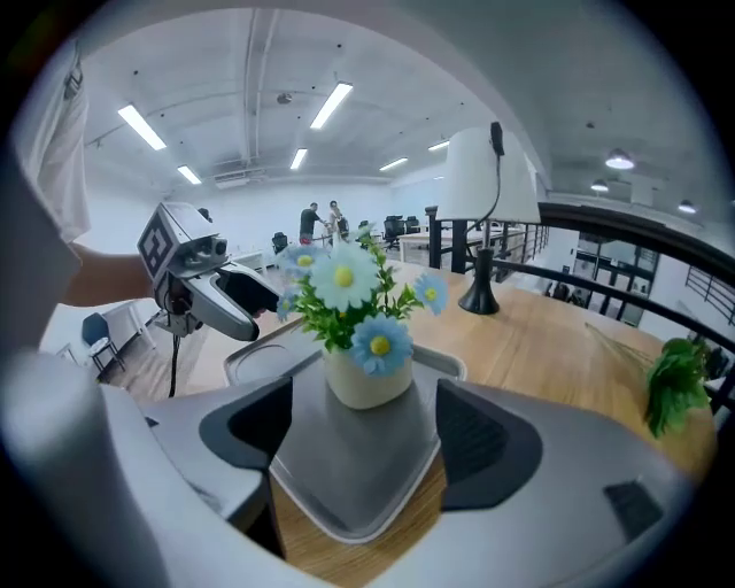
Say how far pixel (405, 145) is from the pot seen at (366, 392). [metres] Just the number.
6.06
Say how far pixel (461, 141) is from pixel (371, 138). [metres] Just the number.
5.29
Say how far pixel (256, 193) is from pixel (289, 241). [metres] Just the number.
1.84
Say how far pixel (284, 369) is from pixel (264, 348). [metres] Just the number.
0.08
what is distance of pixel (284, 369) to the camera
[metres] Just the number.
0.23
